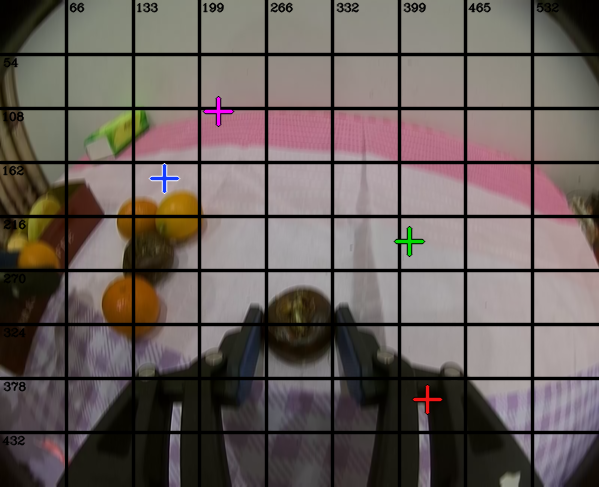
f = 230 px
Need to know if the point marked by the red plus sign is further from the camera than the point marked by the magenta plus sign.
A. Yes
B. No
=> B
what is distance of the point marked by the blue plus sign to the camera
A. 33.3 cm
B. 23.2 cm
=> B
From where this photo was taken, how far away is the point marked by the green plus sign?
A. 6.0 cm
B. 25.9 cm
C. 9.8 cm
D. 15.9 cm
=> D
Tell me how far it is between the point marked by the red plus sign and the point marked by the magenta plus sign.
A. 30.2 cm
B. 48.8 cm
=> B
